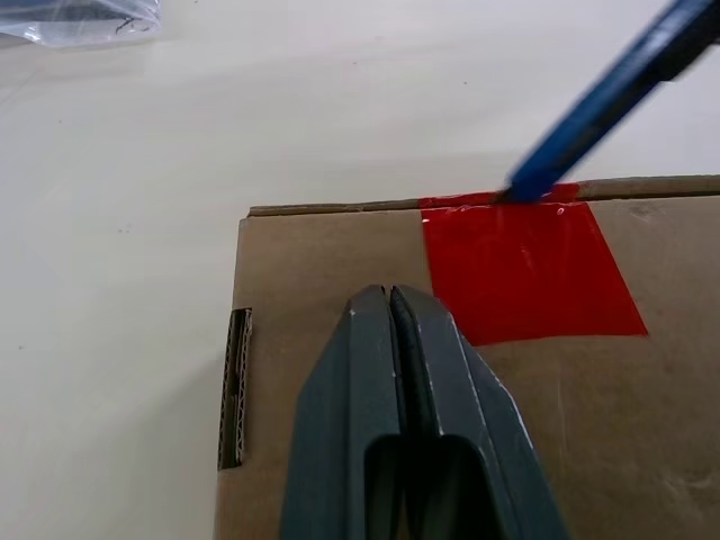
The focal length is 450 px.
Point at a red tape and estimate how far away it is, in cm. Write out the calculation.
Pixel: (518, 271)
Endpoints: (431, 278), (616, 265)
Size in pixels = √((616 - 431)² + (278 - 265)²) = 185 px
Physical size ≈ 4.7 cm
Distance = focal length × physical size / size in pixels = 450 × 4.7 / 185 = 11.4 cm
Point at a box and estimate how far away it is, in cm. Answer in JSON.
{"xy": [287, 315], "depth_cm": 10.5}
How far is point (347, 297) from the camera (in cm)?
10.6
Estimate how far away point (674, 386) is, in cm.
9.3
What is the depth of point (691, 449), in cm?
8.6
